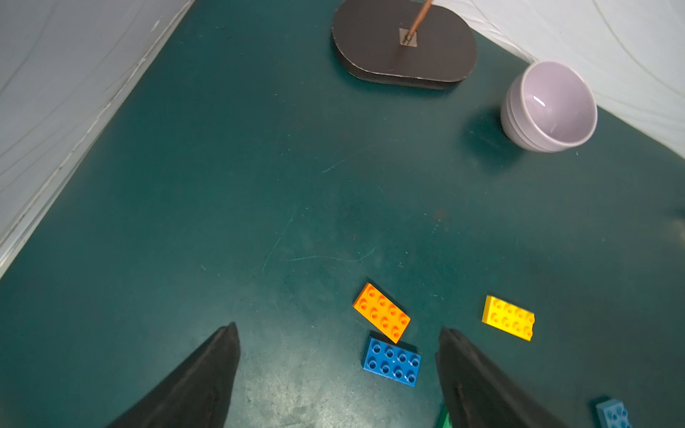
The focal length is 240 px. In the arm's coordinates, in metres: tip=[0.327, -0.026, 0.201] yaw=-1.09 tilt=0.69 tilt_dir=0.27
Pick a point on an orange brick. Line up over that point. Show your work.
Orange brick: pixel (374, 305)
Spot straight below the gripper: (313, 290)
Error right in the image ≈ 0.073 m
Error up in the image ≈ -0.018 m
Image right, in the arm's axes = (cos(yaw), sin(yaw)) = (cos(-1.09), sin(-1.09)) = (0.462, -0.887)
Image up, in the arm's axes = (-sin(yaw), cos(yaw)) = (0.887, 0.462)
Move = error right × image right + error up × image up = 0.073 × (0.462, -0.887) + (-0.018) × (0.887, 0.462) = (0.018, -0.073) m
Goal = tip + move = (0.327, -0.026) + (0.018, -0.073) = (0.345, -0.099) m
Length of the move = √(0.018² + (-0.073)²) = 0.075 m
Lined up before the move (within 0.02 m)? 0.075 ≥ 0.02, so no
